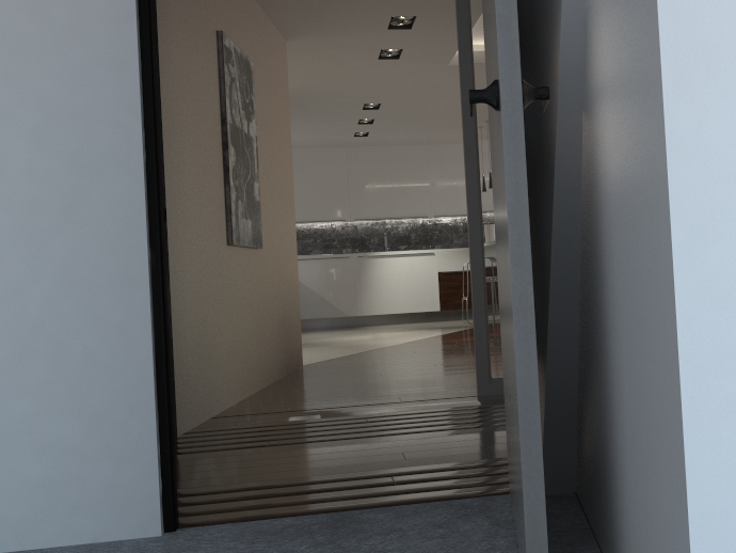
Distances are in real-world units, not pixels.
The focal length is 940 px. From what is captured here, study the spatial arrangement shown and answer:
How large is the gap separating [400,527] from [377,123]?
9275mm

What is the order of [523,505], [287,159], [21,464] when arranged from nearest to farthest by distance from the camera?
[523,505], [21,464], [287,159]

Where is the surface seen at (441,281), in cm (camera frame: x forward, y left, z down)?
(1293, -101, 7)

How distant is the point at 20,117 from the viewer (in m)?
2.50

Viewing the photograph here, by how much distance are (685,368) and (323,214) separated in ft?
39.9

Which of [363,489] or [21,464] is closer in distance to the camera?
[21,464]

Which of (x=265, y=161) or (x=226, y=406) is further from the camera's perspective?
(x=265, y=161)

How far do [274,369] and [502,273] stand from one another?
430 centimetres

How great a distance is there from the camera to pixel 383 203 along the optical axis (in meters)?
13.2

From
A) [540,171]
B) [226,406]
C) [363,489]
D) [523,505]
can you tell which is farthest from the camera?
[226,406]

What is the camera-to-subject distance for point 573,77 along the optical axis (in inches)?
73.3

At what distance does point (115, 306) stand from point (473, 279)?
2.56m

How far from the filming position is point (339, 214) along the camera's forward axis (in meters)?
13.2

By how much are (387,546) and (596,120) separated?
1.13 metres

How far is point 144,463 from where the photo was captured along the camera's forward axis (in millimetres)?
2517

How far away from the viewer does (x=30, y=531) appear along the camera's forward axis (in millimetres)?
2499

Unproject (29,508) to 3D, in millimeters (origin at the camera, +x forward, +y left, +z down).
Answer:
(2499, 834, 577)

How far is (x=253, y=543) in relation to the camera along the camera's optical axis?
2.36m

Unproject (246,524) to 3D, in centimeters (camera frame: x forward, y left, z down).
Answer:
(255, 31, 65)

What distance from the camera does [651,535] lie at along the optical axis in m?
1.36

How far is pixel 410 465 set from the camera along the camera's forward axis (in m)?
3.15

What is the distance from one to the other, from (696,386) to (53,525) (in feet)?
6.23

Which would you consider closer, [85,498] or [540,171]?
[540,171]
